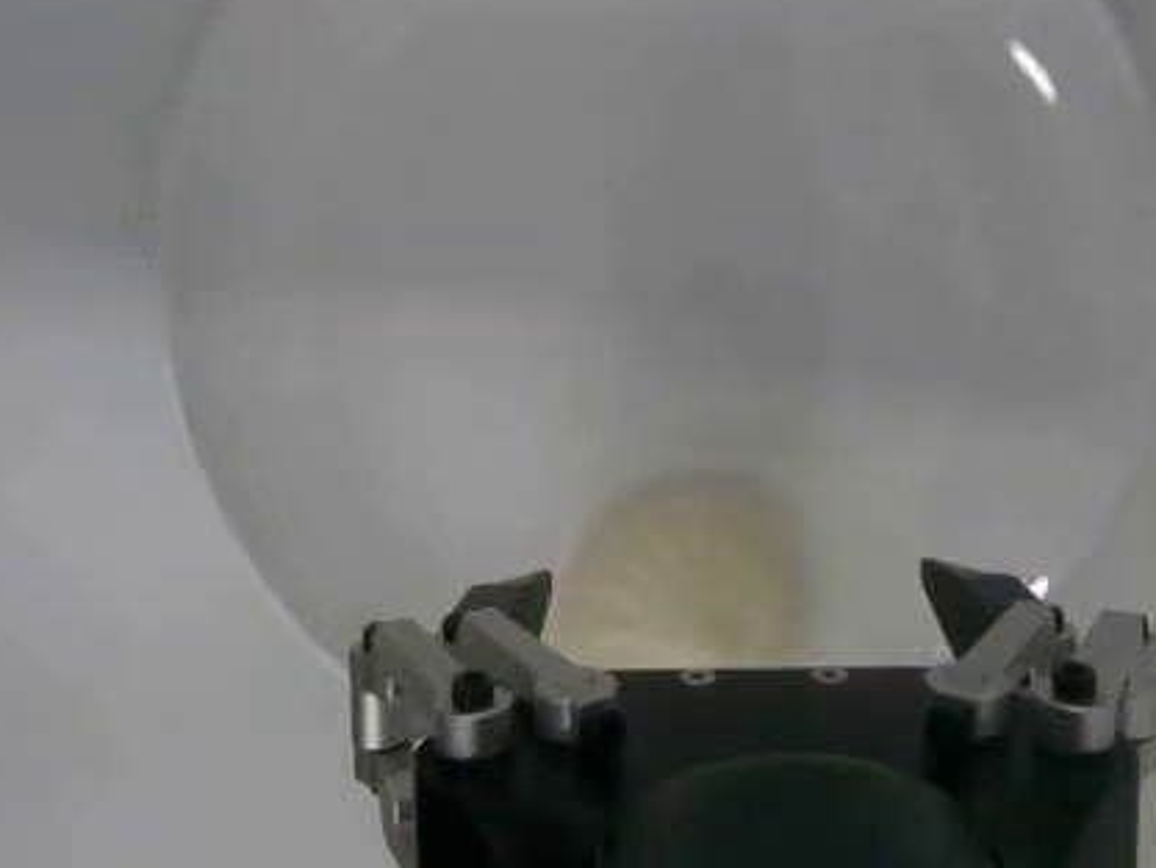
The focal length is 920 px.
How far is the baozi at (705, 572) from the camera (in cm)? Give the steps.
Physical size ≈ 8.5 cm
Edges: (555, 572), (805, 572)
Size in the image = 805 - 555 = 250 px
Depth = focal length · physical size / size in the image = 920 · 8.5 / 250 = 31.3 cm
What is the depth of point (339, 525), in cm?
28.9
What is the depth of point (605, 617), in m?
0.308
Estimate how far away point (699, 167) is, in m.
0.291
